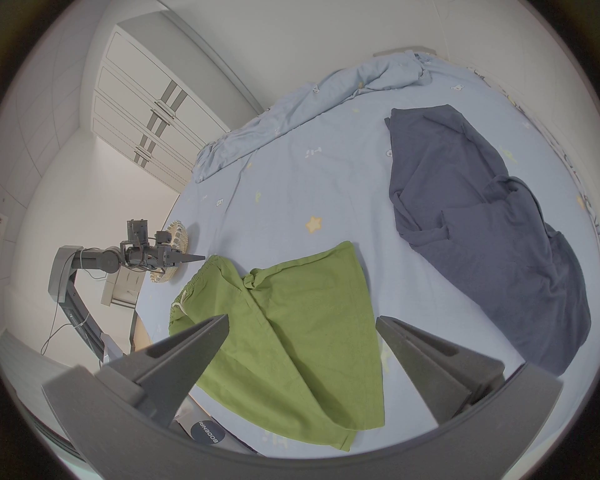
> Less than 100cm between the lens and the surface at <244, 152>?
Yes
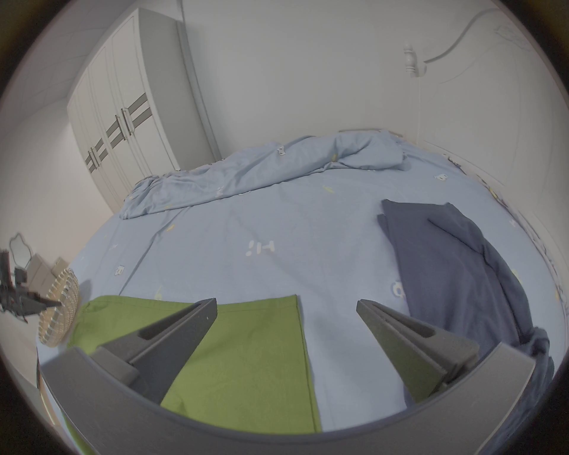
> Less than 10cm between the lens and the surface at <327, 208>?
No
